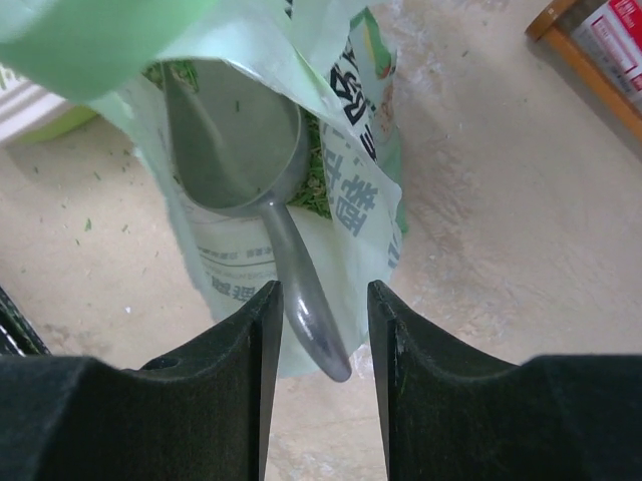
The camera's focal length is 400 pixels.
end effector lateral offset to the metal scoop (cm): left 5.2
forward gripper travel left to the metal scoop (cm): 12.0
